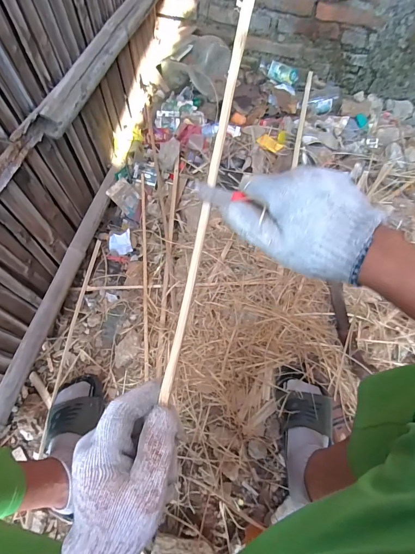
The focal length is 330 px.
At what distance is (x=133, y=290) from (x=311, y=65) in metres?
1.004

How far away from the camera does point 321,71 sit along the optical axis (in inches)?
46.35

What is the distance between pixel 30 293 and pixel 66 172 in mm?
307

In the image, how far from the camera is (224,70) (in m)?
1.131

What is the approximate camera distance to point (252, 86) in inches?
45.17

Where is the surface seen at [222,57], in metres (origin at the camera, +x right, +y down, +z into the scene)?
(0.051, -0.748, 1.137)

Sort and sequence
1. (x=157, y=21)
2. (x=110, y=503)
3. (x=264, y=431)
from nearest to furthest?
(x=110, y=503), (x=264, y=431), (x=157, y=21)

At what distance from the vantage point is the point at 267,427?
0.745 m

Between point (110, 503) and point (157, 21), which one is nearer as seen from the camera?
point (110, 503)

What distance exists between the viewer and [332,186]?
0.295 m

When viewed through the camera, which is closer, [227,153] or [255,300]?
[255,300]

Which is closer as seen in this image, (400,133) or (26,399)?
(26,399)

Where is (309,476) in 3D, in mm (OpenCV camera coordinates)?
(181, 352, 588)

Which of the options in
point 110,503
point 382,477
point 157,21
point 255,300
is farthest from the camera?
point 157,21

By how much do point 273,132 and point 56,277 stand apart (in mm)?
793

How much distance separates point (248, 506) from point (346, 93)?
4.345 feet

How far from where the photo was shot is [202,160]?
3.411 feet

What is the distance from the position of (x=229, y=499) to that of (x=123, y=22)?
3.672ft

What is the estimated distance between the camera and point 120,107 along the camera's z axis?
102.4 centimetres

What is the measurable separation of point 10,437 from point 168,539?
0.409 meters

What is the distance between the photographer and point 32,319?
2.519 ft

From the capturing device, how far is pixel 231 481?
0.701 metres

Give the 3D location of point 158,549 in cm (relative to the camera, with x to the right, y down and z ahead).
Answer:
(-9.4, 52.1, 63.8)
